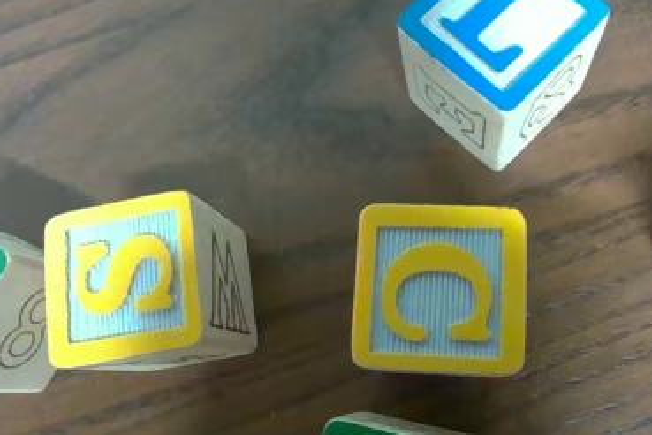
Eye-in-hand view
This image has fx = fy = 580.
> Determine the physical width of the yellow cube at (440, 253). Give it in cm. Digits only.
3.0
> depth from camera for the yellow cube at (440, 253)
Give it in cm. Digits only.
10.2
